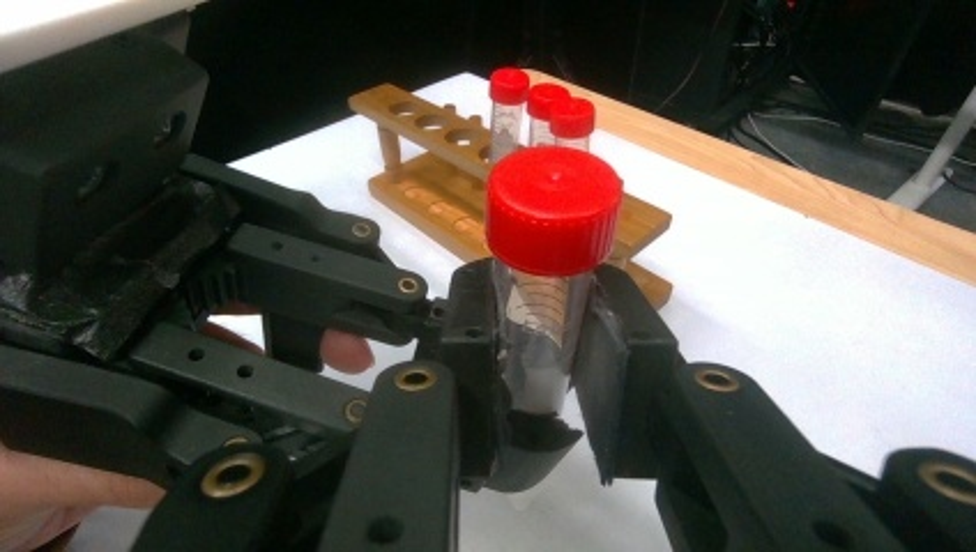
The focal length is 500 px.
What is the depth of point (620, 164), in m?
0.44
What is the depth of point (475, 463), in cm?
8.3
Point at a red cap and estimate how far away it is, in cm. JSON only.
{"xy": [553, 185], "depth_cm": 6.1}
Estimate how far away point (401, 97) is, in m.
0.35
